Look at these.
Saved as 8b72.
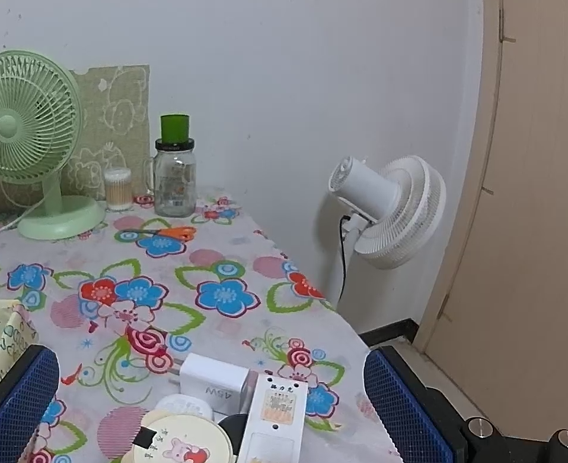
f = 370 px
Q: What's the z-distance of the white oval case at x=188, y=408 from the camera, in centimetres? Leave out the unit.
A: 27
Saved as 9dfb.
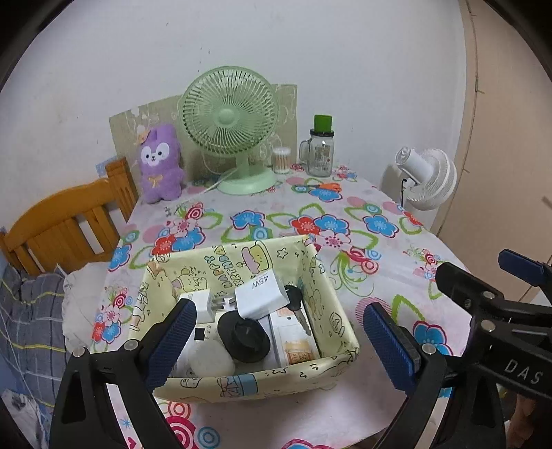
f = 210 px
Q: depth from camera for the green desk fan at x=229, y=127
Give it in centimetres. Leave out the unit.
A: 39
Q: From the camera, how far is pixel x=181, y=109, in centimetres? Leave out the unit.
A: 36
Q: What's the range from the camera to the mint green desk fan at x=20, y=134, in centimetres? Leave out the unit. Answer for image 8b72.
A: 41
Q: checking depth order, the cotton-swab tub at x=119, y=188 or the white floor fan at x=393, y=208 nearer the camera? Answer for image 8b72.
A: cotton-swab tub
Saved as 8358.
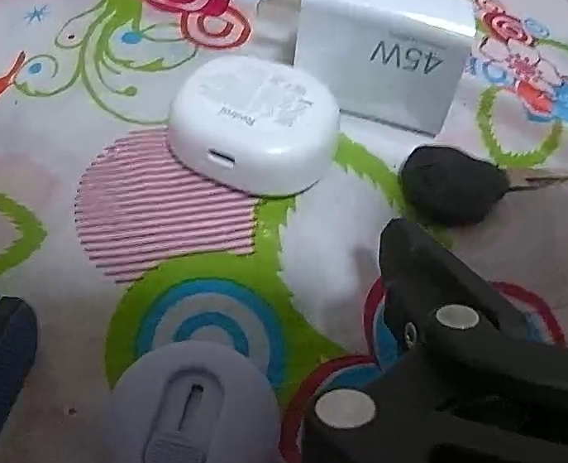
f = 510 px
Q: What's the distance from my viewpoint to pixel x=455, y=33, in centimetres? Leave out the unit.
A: 14
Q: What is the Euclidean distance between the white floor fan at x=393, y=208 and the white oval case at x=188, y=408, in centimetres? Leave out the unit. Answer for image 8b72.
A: 68
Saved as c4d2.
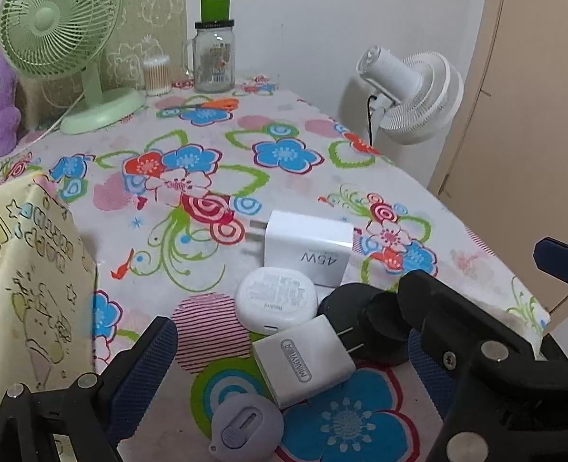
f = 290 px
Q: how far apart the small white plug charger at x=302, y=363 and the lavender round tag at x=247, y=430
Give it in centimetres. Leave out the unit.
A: 5
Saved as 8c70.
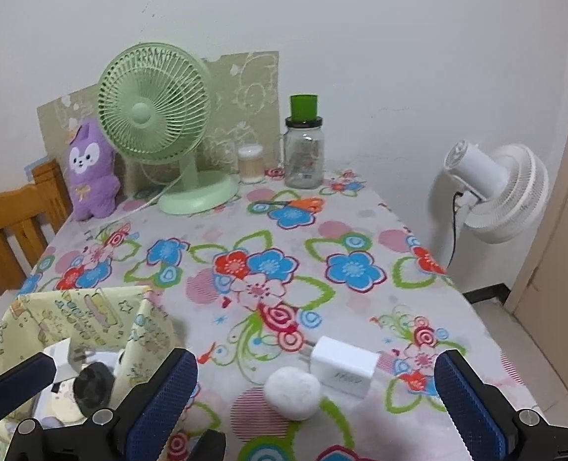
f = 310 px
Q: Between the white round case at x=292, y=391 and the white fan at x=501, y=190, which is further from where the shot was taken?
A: white fan
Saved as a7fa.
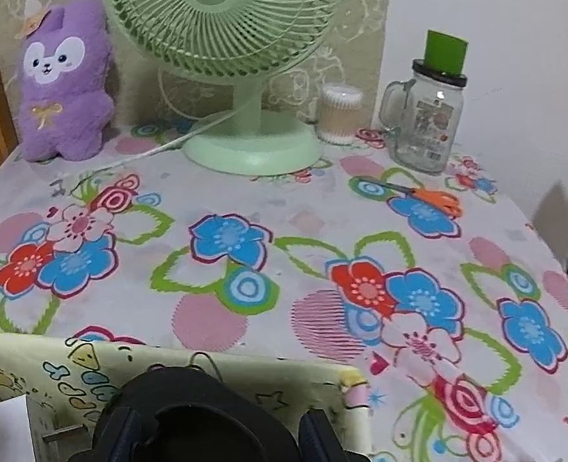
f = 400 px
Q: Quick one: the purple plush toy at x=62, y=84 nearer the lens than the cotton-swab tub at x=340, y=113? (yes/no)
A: yes
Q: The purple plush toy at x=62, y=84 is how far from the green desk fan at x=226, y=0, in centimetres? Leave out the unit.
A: 25
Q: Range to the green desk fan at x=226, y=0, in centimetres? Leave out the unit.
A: 29
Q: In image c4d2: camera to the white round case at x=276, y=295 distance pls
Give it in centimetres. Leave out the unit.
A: 18
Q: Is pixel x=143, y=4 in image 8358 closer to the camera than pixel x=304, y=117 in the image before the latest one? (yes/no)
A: yes
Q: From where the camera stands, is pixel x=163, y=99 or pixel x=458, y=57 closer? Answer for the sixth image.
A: pixel x=458, y=57
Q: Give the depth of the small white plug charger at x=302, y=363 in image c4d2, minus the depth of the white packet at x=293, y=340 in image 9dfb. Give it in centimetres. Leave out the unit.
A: -7
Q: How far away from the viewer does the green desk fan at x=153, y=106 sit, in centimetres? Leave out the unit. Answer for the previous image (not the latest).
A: 41
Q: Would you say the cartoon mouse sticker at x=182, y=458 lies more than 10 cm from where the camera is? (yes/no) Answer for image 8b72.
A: yes
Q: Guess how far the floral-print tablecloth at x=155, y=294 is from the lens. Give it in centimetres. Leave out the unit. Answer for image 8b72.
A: 44
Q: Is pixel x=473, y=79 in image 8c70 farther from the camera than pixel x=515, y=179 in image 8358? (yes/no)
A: yes
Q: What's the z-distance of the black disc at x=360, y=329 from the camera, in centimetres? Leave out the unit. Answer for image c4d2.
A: 17
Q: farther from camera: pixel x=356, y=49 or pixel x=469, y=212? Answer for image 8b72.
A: pixel x=469, y=212
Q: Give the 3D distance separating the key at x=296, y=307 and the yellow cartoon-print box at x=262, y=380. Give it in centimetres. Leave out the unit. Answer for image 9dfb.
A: 13
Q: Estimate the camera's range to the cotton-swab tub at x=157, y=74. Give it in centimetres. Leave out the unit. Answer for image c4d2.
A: 47
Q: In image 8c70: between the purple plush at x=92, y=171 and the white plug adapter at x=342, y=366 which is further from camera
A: purple plush
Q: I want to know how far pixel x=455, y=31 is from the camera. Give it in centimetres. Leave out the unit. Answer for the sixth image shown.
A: 53
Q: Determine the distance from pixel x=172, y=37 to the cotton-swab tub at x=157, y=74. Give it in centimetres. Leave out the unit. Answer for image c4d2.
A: 11
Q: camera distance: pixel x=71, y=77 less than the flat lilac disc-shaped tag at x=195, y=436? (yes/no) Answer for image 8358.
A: no
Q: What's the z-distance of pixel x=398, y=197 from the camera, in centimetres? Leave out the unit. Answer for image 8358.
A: 16
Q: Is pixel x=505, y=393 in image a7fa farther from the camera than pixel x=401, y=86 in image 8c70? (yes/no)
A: no
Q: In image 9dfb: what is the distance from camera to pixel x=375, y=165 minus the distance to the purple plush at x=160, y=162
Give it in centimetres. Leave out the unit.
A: 34
